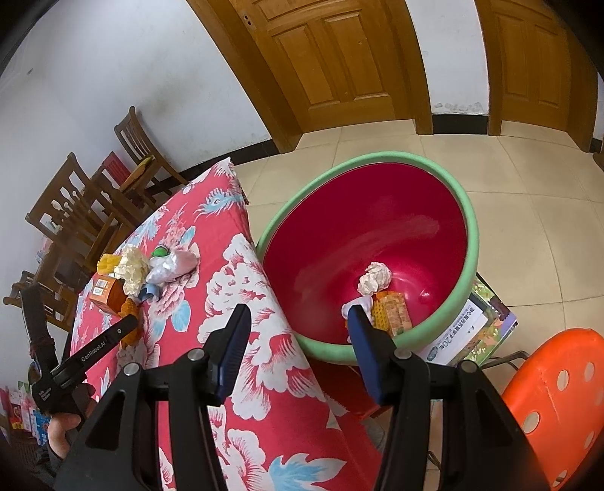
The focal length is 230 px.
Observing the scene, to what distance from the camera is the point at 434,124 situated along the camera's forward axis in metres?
0.967

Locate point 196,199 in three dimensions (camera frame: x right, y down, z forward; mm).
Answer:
(-177, -87, 364)

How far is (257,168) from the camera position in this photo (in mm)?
1487

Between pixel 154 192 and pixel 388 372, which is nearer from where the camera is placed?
pixel 388 372

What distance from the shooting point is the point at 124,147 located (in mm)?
1466

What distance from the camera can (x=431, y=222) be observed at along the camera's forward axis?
273mm

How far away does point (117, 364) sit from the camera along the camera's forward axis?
221mm

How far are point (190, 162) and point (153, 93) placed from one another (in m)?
0.700

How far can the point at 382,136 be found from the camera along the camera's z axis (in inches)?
45.80

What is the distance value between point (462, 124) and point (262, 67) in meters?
1.197

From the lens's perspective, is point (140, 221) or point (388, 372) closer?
point (388, 372)

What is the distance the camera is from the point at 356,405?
0.619 feet

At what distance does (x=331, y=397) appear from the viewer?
0.189 m

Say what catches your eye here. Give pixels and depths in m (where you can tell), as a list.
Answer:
- white paper ball [373, 277]: 0.405 m
- orange stool [558, 396]
- red basin [377, 226]: 0.356 m

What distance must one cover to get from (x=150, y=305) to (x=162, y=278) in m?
0.054

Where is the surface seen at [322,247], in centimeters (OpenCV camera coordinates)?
(3.7, -0.5, 36.7)

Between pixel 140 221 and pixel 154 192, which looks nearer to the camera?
pixel 140 221

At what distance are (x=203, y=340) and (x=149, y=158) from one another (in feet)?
6.379
